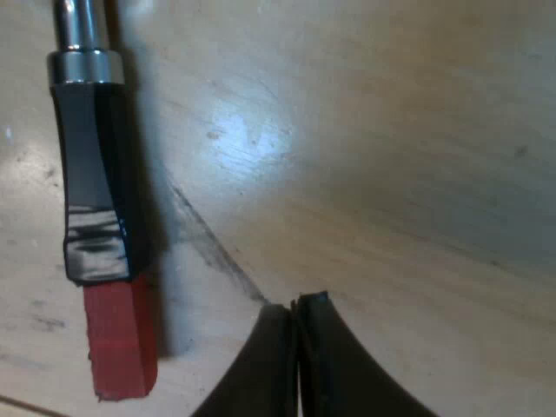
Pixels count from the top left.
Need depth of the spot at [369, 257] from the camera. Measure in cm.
I'd say 21.3 cm.

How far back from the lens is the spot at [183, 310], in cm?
Close to 22.3 cm.

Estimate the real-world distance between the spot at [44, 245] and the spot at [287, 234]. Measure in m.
Approximately 0.101 m.

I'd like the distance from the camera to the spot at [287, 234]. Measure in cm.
It's 21.3 cm away.

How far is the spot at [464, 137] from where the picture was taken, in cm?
It's 20.1 cm away.

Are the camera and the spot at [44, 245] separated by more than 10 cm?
yes

